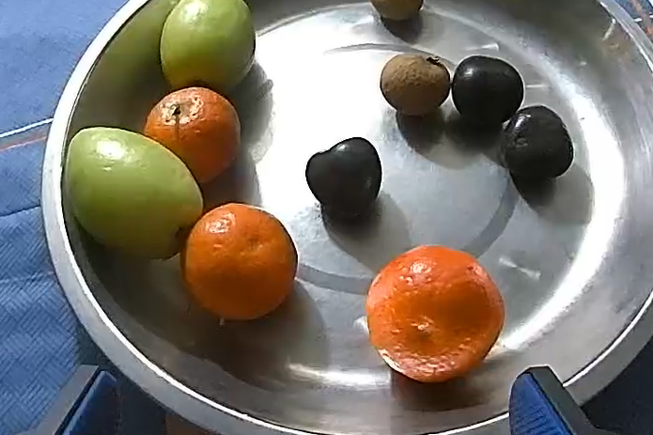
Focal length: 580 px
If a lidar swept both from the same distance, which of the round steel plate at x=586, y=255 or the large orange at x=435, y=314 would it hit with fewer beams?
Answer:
The large orange.
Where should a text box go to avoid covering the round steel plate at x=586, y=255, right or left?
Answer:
Left.
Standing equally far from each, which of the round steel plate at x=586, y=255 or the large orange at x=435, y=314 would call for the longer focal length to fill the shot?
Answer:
The large orange.
